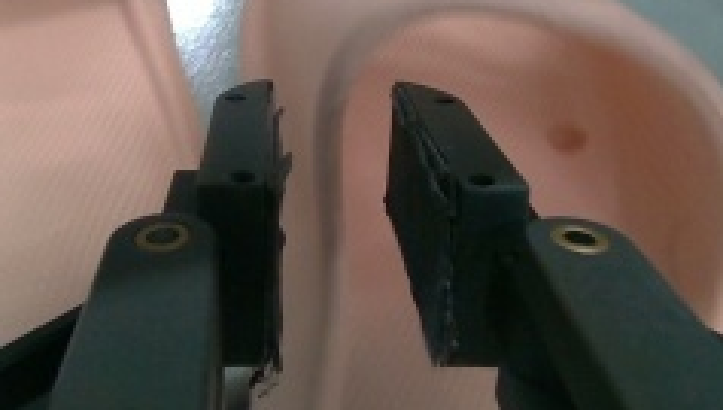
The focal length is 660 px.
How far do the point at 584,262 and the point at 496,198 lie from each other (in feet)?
0.039

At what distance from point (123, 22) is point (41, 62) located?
0.026 meters

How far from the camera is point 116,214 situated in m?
0.142

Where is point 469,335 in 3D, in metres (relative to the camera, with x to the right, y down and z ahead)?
(0.013, 0.016, 0.083)

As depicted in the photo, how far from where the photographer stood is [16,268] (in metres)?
0.130

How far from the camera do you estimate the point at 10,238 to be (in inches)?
5.24

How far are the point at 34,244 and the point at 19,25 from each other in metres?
0.073

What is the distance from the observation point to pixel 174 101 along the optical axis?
16.6 cm

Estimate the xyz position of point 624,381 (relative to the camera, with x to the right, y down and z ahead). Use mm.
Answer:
(21, 14, 58)

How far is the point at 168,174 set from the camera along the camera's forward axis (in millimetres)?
151

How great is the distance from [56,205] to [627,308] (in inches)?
4.64

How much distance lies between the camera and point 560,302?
0.067m

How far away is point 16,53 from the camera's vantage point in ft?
0.537

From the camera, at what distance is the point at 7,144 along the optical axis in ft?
0.478

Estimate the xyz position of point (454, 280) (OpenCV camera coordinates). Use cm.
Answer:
(1.1, 0.9, 8.1)

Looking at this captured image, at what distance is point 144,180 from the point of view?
0.148 metres

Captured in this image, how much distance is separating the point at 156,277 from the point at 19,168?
96mm
